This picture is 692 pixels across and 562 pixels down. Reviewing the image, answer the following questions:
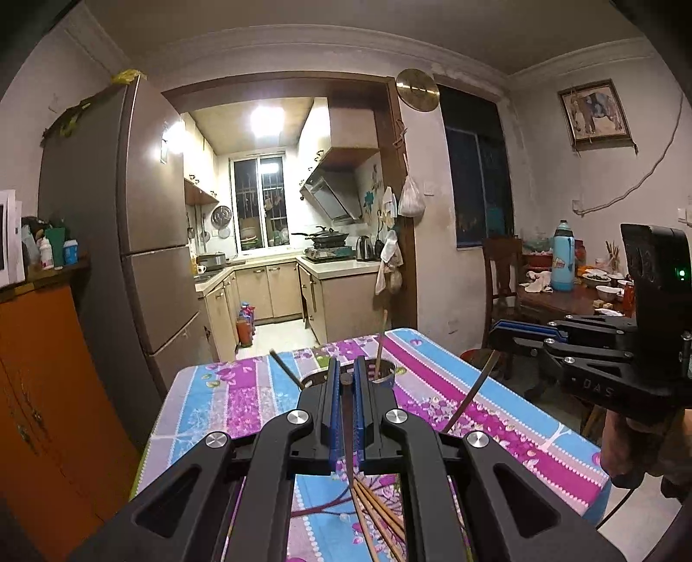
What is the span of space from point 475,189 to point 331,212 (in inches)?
58.94

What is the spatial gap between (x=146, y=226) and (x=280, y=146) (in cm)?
298.9

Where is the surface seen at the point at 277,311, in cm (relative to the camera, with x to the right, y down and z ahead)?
(-83.2, 21.1, 322.6)

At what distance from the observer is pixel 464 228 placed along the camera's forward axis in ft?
5.850

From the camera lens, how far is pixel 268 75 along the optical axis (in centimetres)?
114.1

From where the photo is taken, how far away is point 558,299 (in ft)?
3.009

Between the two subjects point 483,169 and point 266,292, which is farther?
point 266,292

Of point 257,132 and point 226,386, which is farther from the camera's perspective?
point 257,132

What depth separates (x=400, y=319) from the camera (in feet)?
6.195

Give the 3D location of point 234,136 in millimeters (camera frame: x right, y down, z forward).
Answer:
(-1264, -1816, 2481)

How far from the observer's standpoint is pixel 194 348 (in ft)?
3.517

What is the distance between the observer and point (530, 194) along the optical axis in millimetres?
1851

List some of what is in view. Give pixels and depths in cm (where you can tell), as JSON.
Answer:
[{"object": "chair", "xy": [502, 268], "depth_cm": 182.5}, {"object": "dark chopstick", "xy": [347, 432]}]

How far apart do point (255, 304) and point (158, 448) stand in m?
2.855

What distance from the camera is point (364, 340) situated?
814 millimetres

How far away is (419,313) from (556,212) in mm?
1534

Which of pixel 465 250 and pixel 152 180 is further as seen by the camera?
pixel 465 250

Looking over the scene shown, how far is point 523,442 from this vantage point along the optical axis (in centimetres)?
32.7
